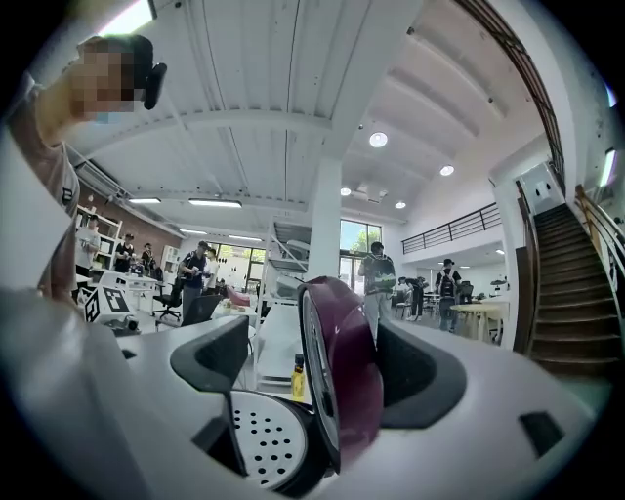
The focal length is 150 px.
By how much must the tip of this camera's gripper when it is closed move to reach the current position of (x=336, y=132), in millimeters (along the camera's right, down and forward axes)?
(251, -1230, 1168)

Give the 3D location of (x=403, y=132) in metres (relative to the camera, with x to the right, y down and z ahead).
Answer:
(3.118, -3.935, 3.799)

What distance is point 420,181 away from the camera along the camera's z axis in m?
5.772

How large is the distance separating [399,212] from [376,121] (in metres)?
5.031

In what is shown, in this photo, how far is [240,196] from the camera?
305.5cm

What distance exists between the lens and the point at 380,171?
5.599 m

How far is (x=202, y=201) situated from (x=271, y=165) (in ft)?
5.546

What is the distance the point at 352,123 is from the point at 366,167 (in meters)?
5.155

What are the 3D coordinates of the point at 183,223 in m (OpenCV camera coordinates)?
(-5.105, -0.957, 4.689)

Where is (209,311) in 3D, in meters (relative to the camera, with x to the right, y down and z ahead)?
(-1.148, 0.711, 1.375)

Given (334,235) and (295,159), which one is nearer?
(334,235)

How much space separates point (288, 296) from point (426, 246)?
7.143 meters

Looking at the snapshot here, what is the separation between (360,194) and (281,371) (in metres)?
6.767

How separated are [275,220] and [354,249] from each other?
20.709 feet

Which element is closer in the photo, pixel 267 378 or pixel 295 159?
pixel 267 378

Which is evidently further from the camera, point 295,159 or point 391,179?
point 391,179

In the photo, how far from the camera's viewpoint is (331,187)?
151.9cm

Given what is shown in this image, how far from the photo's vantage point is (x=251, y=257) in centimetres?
632.7

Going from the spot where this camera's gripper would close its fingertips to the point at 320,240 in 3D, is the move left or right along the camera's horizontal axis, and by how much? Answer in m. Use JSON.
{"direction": "right", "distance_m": 0.086}

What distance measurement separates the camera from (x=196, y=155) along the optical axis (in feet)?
5.886

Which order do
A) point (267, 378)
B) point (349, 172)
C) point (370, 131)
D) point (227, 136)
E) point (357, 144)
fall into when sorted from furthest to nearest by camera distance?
1. point (349, 172)
2. point (357, 144)
3. point (370, 131)
4. point (227, 136)
5. point (267, 378)

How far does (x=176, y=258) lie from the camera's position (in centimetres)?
531.7

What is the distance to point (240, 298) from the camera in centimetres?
375.2

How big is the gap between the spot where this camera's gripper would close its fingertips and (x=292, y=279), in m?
1.511

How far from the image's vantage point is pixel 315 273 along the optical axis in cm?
133.3

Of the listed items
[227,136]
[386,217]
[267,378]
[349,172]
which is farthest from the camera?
[386,217]

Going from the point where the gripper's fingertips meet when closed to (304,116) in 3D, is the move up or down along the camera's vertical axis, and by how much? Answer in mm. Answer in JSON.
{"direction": "up", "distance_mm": 1460}
